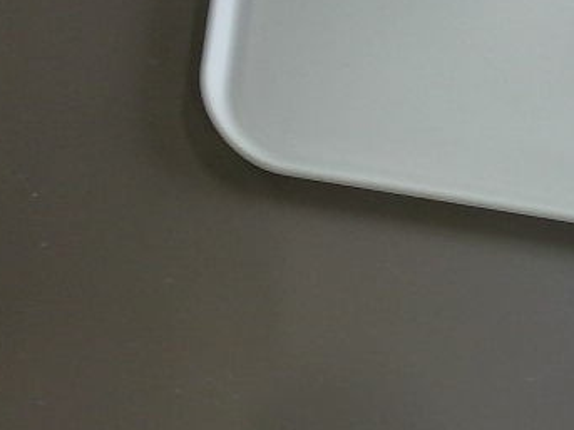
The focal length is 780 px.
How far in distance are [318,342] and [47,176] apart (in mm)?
115

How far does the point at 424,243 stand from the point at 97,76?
0.455 feet

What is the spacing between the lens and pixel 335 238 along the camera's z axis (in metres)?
0.293

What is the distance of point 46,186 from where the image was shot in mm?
286

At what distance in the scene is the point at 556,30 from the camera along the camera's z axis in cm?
32.3

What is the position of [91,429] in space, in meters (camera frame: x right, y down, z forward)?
(-0.067, 0.073, 0.268)

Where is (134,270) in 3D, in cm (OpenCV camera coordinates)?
(-5.5, 2.0, 28.2)

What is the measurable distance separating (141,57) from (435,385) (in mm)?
166

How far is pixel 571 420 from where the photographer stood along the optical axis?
28.6 cm

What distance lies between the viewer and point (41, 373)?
0.887 ft

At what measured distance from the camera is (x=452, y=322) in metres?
0.290

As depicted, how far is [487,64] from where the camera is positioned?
316mm

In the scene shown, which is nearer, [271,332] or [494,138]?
[271,332]

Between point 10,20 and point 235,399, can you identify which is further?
point 10,20

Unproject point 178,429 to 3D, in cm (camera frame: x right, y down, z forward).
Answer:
(-3.8, 7.5, 27.1)

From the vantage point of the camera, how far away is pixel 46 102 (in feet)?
0.963

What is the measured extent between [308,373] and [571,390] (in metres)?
0.100

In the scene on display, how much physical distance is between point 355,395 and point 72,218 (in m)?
0.120

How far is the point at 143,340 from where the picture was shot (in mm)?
277

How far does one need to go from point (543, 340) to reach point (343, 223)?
3.48 inches

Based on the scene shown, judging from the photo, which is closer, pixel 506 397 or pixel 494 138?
pixel 506 397
